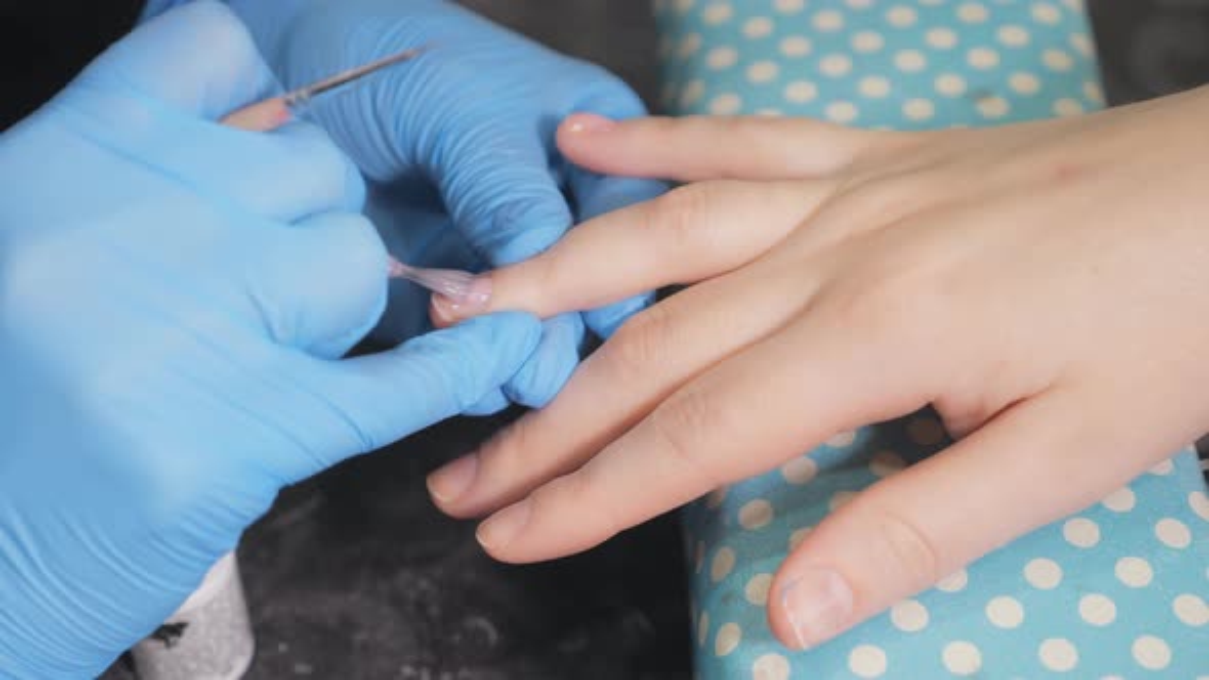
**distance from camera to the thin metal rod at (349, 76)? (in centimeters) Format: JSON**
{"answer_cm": 40.0}

